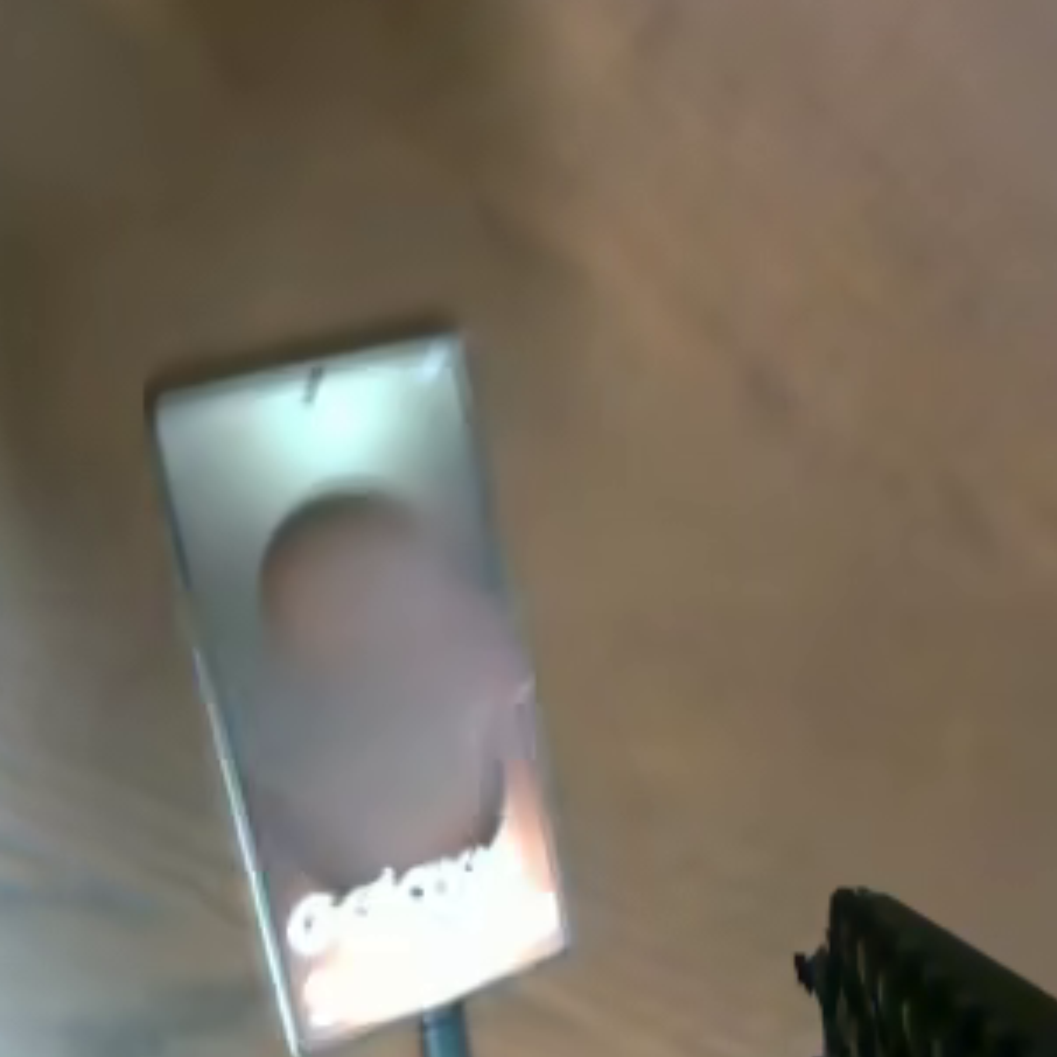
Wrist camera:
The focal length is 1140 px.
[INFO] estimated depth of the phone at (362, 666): 27.1 centimetres.
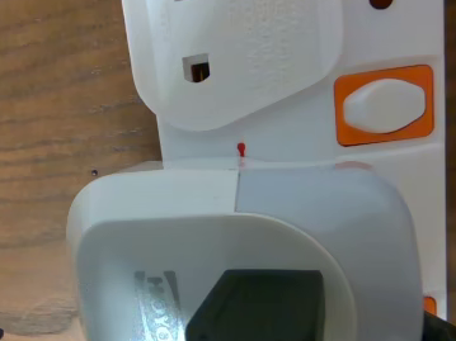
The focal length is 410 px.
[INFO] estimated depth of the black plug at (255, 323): 5.1 centimetres.
